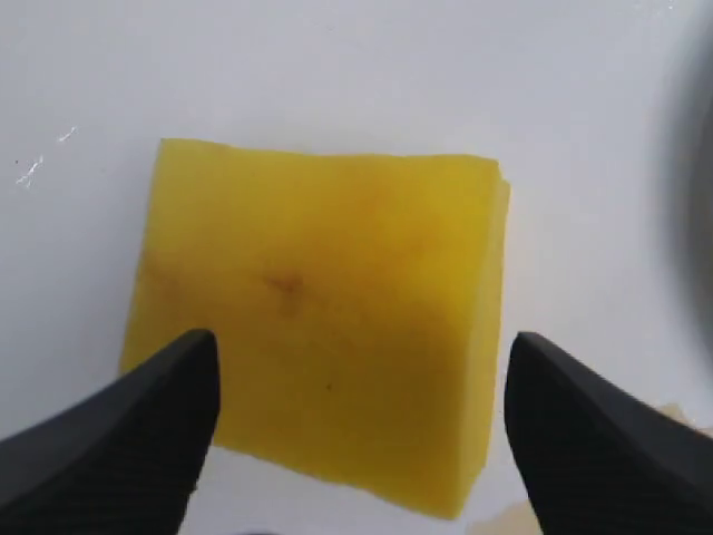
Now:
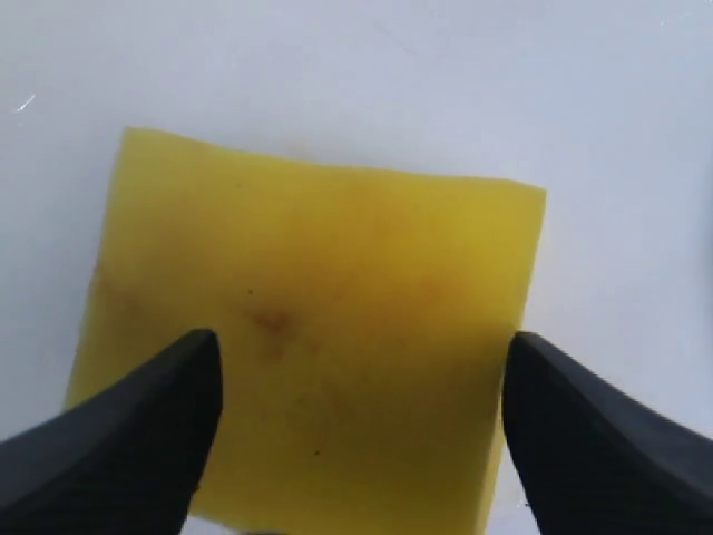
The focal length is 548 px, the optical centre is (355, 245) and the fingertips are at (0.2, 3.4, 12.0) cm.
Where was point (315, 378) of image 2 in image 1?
[323, 328]
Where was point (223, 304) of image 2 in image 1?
[246, 275]
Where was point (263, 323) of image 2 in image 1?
[279, 287]
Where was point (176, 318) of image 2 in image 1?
[208, 290]
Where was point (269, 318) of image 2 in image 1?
[283, 282]
